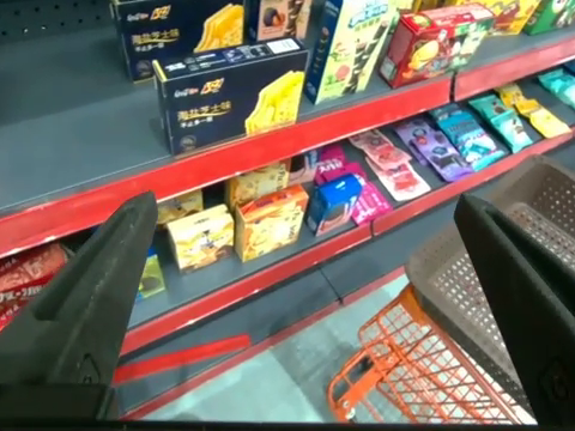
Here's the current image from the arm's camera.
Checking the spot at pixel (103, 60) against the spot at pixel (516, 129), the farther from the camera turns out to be the spot at pixel (516, 129).
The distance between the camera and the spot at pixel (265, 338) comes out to 110.6 cm.
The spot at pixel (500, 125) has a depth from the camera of 114.6 cm.
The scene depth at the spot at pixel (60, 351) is 7.0 cm.
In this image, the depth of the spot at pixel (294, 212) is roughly 76.4 cm.
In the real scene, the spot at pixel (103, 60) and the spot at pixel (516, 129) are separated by 110.9 cm, point to point.
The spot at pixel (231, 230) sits 73.3 cm from the camera.
